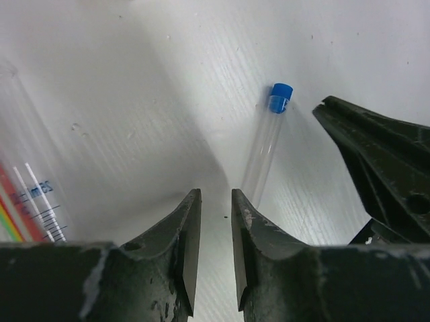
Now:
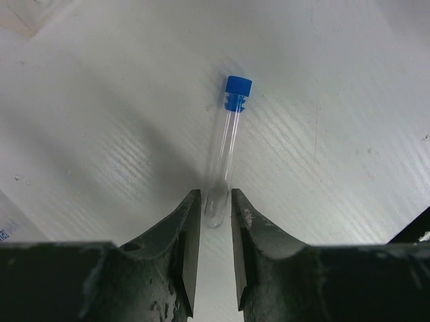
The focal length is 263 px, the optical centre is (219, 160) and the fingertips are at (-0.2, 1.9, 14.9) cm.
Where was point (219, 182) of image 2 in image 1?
[254, 182]
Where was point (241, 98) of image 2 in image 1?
[284, 100]
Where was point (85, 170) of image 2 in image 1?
[146, 137]
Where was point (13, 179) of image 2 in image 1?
[69, 128]
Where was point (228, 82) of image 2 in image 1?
[273, 89]
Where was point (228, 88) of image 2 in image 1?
[273, 92]
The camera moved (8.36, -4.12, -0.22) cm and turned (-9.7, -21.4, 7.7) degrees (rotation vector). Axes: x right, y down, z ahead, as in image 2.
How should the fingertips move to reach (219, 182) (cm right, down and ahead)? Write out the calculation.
Match in image 1: (254, 182)
Lens distortion: small
Corrected for the turn = (254, 182) rotated by (9.7, 21.4, -7.7) degrees = (365, 124)
Shift in x = 365 - 219 = 146 px
Pixels from centre = 365 - 219 = 146 px
Depth = (focal length * move right - pixels from centre * move ahead) / shift = (263 * 8.36 - 146 * (-0.22)) / 146 = (2198.68 - (-32.12)) / 146 = 2230.8 / 146 = 15.3 cm
Right of the camera = (x - centre x) * depth / focal length = (219 - 219) * 15.3 / 263 = 0.0 cm
Down from the camera = (y - centre y) * depth / focal length = (182 - 160) * 15.3 / 263 = 1.3 cm
From the fingertips = (right, down, depth) - fingertips = (0.0, 1.3, 15.3) - (-0.2, 1.9, 14.9) = (0.2, -0.6, 0.4) cm
Between the fingers? maybe
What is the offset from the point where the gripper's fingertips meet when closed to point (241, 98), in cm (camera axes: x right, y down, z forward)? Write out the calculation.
Match in image 1: (284, 100)
Lens distortion: small
Corrected for the turn = (284, 100) rotated by (9.7, 21.4, -7.7) degrees = (399, 15)
Shift in x = 399 - 241 = 158 px
Pixels from centre = 399 - 219 = 180 px
Depth = (focal length * move right - pixels from centre * move ahead) / shift = (263 * 8.36 - 180 * (-0.22)) / 158 = (2198.68 - (-39.6)) / 158 = 2238.28 / 158 = 14.2 cm
Right of the camera = (x - centre x) * depth / focal length = (241 - 219) * 14.2 / 263 = 1.2 cm
Down from the camera = (y - centre y) * depth / focal length = (98 - 160) * 14.2 / 263 = -3.3 cm
From the fingertips = (right, down, depth) - fingertips = (1.2, -3.3, 14.2) - (-0.2, 1.9, 14.9) = (1.4, -5.2, -0.7) cm
Between the fingers? no
